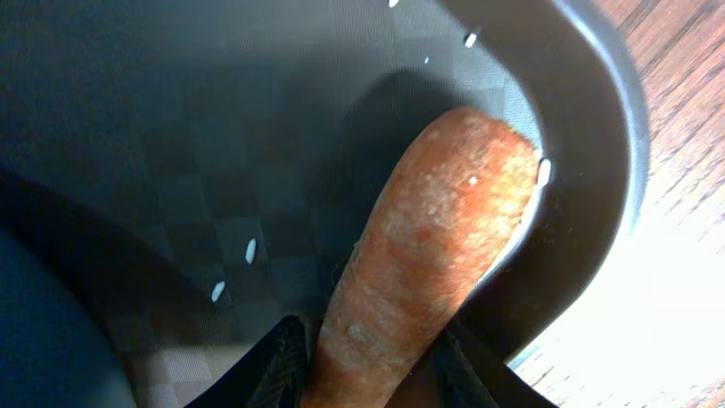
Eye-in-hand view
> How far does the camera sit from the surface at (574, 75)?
2.9 inches
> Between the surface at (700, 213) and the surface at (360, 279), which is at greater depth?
The surface at (700, 213)
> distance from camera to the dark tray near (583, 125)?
3.1 inches
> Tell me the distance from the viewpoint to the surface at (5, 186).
3.6 inches
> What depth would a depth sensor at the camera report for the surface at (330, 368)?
3.1 inches
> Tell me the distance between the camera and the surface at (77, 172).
3.5 inches
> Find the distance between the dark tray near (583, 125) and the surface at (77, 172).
4.7 inches
